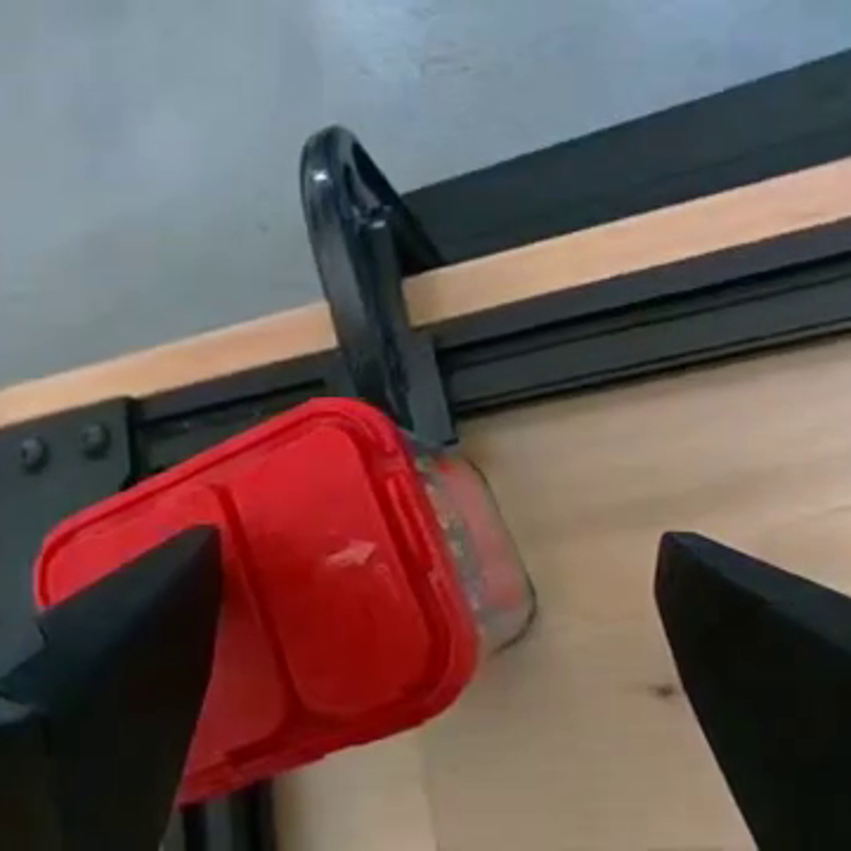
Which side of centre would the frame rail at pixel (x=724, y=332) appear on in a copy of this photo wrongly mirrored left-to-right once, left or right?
left
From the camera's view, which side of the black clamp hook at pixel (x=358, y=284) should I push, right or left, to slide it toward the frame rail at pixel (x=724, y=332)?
left
